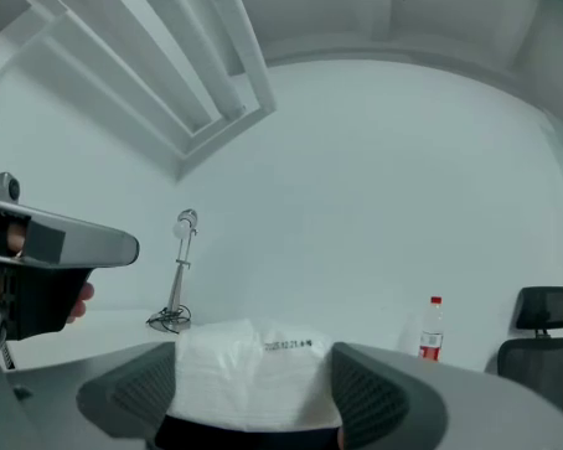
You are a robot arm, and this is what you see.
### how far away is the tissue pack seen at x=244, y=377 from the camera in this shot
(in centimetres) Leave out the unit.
6.8

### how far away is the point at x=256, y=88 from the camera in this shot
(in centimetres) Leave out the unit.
86.8

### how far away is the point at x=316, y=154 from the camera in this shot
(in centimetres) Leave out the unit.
83.3

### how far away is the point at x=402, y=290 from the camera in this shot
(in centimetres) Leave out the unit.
59.0

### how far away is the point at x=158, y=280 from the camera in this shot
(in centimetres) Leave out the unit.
80.4

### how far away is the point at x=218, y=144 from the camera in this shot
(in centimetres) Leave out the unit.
99.7

